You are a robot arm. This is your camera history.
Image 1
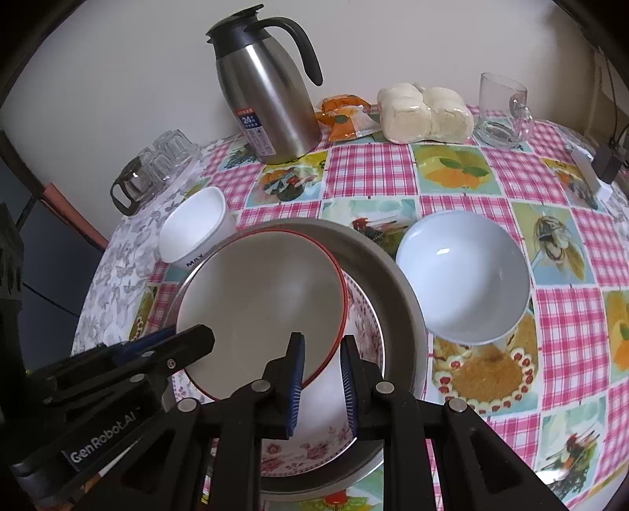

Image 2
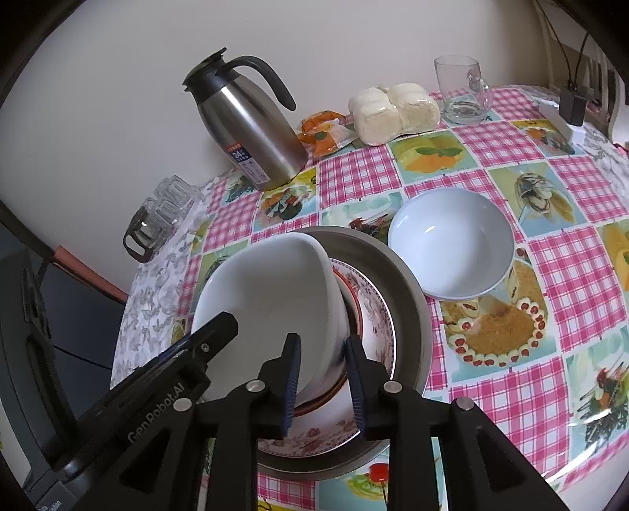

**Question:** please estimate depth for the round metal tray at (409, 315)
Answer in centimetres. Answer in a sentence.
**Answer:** It's 16.7 centimeters away.

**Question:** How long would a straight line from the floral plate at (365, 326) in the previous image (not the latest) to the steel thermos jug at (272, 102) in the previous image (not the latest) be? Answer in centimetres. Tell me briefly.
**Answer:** Around 32.5 centimeters, point to point.

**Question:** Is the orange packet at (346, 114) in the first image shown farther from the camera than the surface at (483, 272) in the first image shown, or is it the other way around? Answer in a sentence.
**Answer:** The orange packet at (346, 114) in the first image shown is farther.

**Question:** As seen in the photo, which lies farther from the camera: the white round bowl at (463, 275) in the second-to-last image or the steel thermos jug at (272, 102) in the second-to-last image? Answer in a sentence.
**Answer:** The steel thermos jug is further.

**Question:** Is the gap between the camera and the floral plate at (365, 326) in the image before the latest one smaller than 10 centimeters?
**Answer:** No

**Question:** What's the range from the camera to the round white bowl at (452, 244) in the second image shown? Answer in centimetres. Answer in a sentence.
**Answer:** The camera is 21.2 centimeters from the round white bowl at (452, 244) in the second image shown.

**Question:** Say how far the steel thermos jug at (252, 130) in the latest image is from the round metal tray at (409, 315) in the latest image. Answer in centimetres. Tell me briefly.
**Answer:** Looks like 35.4 centimeters.

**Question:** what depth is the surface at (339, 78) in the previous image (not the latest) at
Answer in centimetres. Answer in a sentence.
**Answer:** The surface at (339, 78) in the previous image (not the latest) sits about 37.7 centimeters away.

